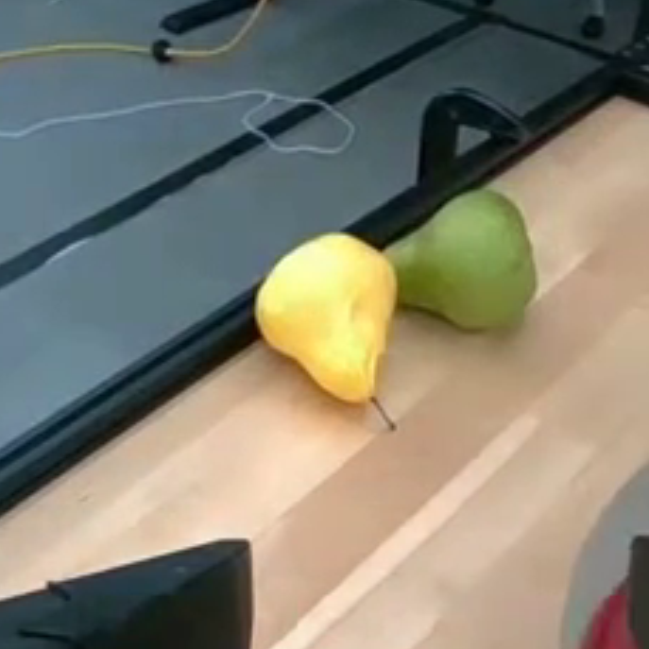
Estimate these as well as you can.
camera to the yellow pear located at 327,293 distance pls
Use centimetres.
Answer:
50.9
is the yellow pear located at 327,293 over 20 cm wide
Write 1 for yes and 0 for no.
Answer:
0
